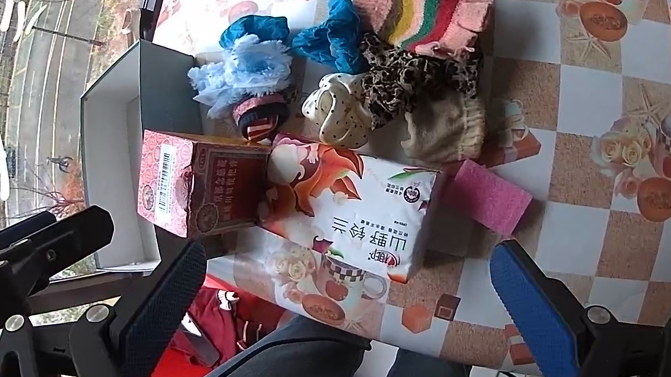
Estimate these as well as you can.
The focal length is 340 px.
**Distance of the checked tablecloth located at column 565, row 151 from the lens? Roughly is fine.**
It's 26 cm away.

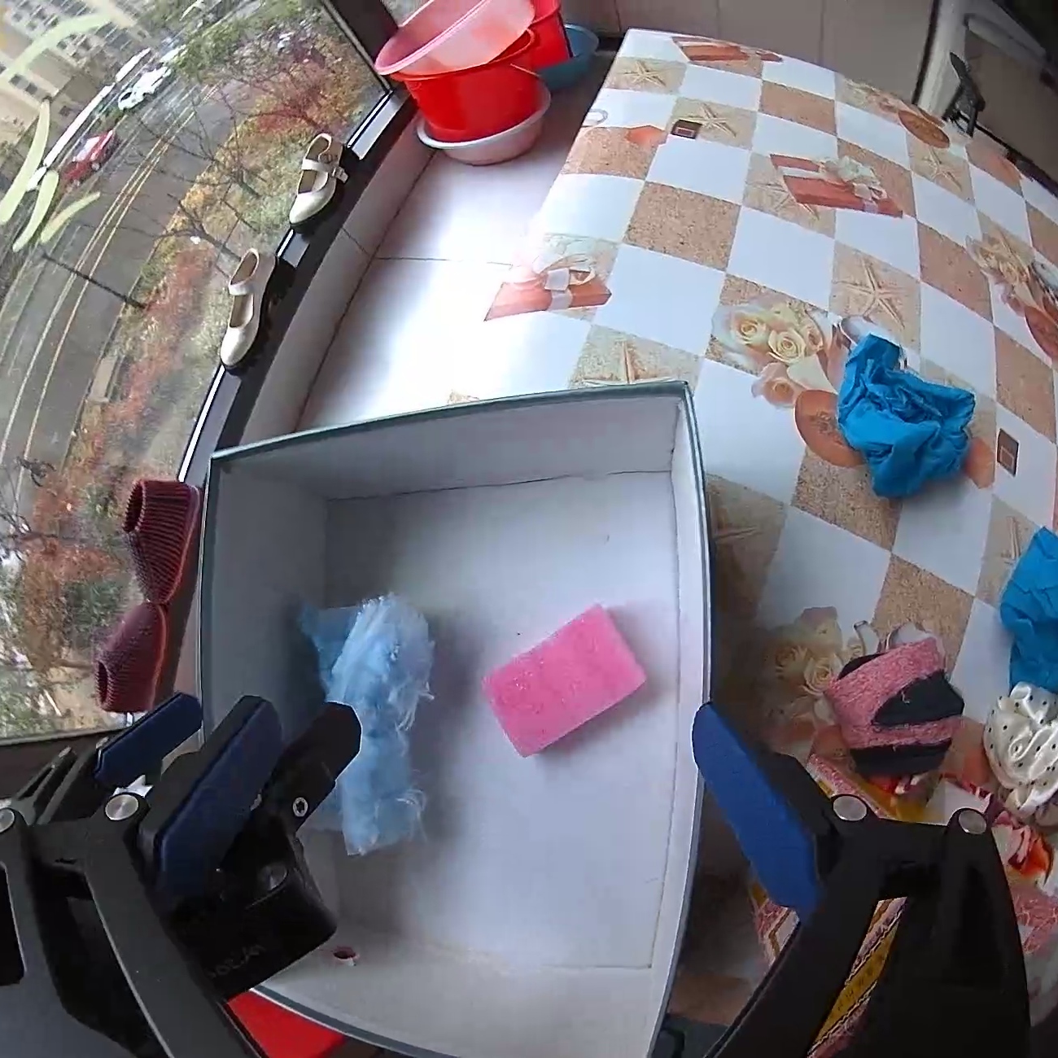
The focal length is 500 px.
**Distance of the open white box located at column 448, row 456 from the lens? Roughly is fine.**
It's 22 cm away.

